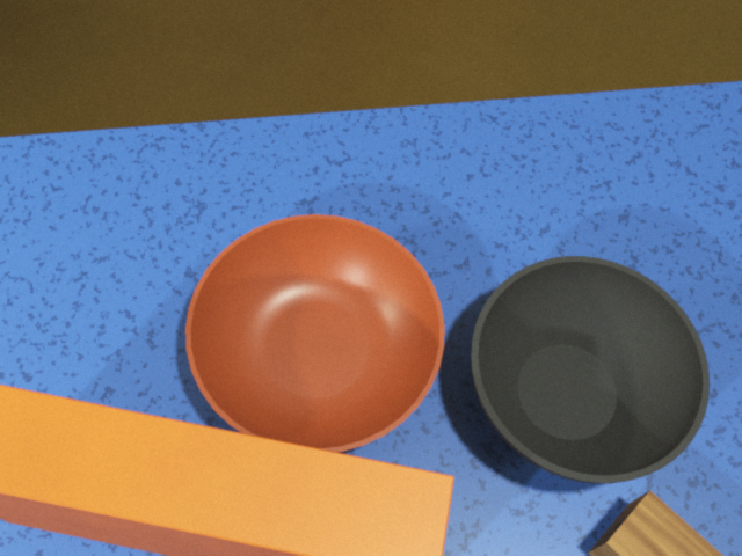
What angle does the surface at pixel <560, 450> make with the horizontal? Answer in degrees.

46

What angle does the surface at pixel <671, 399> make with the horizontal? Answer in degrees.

58

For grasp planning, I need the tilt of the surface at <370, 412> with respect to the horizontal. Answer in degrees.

44

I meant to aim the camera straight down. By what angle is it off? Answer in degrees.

26

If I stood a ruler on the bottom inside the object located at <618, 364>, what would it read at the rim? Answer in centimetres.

5

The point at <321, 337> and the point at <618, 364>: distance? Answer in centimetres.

19

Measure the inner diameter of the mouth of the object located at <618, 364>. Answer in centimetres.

13

